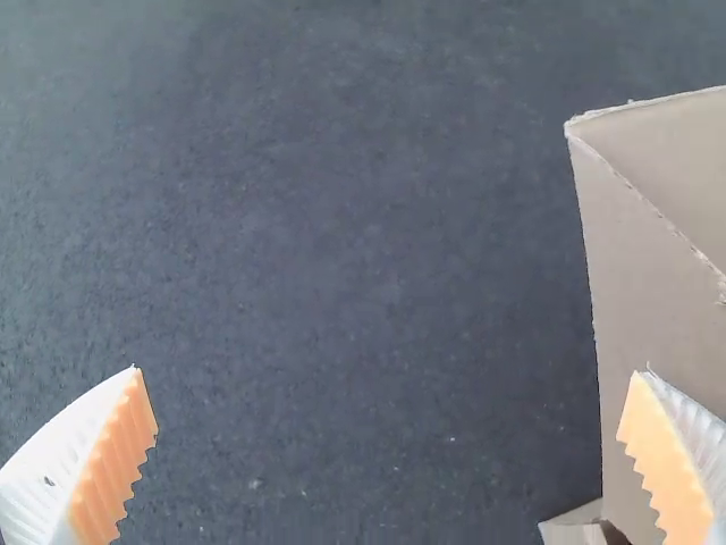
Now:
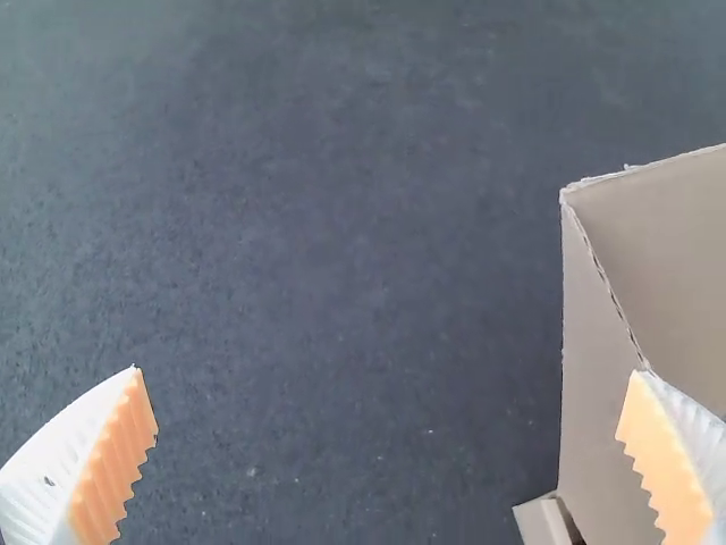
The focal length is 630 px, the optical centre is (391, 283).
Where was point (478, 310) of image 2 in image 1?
[502, 305]
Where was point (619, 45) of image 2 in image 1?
[642, 27]
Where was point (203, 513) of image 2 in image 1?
[201, 529]
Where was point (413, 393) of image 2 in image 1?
[432, 397]
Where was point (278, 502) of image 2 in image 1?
[283, 518]
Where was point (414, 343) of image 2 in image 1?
[433, 342]
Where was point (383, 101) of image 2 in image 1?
[396, 80]
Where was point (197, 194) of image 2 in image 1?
[195, 180]
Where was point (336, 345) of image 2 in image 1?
[346, 344]
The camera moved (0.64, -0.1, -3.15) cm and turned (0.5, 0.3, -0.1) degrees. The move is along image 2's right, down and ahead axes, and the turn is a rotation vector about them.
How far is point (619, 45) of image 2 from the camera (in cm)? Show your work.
Match in image 1: (642, 27)
Lens distortion: too large to triangulate
Depth ≈ 42.7 cm
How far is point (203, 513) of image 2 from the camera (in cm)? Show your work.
Match in image 1: (201, 529)
Lens distortion: too large to triangulate
Depth ≈ 29.6 cm
